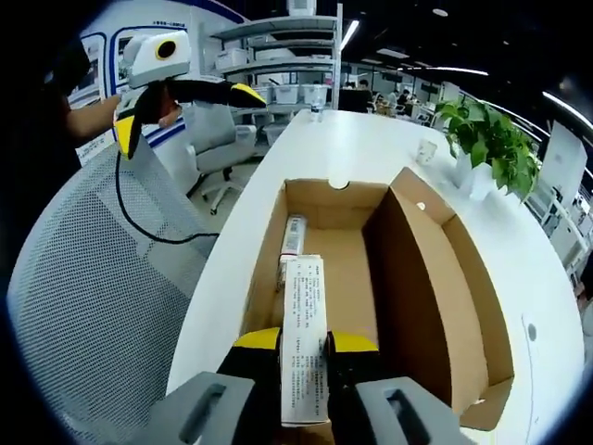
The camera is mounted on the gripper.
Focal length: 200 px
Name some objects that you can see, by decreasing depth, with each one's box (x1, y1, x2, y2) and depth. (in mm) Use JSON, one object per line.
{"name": "white storage bin", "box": [263, 124, 287, 147], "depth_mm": 2152}
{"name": "gray metal shelf", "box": [233, 103, 310, 116], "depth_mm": 1795}
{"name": "white storage bin", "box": [273, 84, 299, 104], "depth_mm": 1756}
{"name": "white storage bin", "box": [253, 86, 272, 104], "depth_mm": 1678}
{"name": "white storage bin", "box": [302, 84, 329, 105], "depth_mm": 1665}
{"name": "gray mesh office chair", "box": [183, 103, 256, 214], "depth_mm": 1551}
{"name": "clear plastic bottle", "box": [310, 84, 325, 122], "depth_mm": 848}
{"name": "paper cup", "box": [416, 139, 437, 165], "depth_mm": 526}
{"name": "open brown cardboard box", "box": [244, 169, 513, 430], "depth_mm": 195}

